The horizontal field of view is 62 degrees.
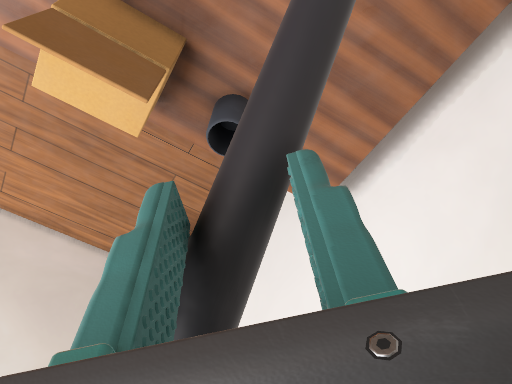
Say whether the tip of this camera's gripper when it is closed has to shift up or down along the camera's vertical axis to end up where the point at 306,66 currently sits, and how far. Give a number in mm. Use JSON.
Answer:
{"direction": "up", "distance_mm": 49}

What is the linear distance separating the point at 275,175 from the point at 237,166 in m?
0.014

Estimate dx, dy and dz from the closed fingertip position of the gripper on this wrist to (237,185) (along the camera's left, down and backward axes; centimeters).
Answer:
(0.0, -0.2, 0.2)

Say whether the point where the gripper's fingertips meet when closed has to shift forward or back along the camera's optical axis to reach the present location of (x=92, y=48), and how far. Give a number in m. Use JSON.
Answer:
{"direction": "forward", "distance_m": 0.303}

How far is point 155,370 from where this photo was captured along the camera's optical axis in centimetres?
6.2

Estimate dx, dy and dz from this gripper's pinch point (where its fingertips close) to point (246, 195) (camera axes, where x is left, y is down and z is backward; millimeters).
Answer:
(-4, 2, 3)

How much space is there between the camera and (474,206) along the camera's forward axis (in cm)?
52.4

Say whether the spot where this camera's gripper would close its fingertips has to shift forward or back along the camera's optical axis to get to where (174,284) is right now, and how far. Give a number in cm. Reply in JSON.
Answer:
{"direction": "back", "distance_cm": 3.1}

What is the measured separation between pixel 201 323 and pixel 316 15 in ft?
0.420

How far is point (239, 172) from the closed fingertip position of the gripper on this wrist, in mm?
7

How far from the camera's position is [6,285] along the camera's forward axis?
1.753 m

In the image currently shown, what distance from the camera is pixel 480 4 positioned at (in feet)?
1.842

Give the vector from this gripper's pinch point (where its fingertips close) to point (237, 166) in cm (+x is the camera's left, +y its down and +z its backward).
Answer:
(0.0, -0.9, -0.2)

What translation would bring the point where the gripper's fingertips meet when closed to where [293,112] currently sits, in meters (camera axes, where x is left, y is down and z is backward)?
(-0.021, -0.030, -0.009)

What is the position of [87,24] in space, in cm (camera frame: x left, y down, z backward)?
(19.9, -19.8, -50.4)

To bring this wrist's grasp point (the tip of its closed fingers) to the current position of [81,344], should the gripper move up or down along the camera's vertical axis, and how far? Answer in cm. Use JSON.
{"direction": "down", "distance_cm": 3.2}

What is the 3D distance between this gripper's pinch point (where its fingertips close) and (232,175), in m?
0.006

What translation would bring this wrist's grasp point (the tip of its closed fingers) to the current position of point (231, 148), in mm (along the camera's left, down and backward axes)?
(2, -16, -9)

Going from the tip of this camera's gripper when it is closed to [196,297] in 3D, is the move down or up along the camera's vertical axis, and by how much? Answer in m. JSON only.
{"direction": "down", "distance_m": 0.035}
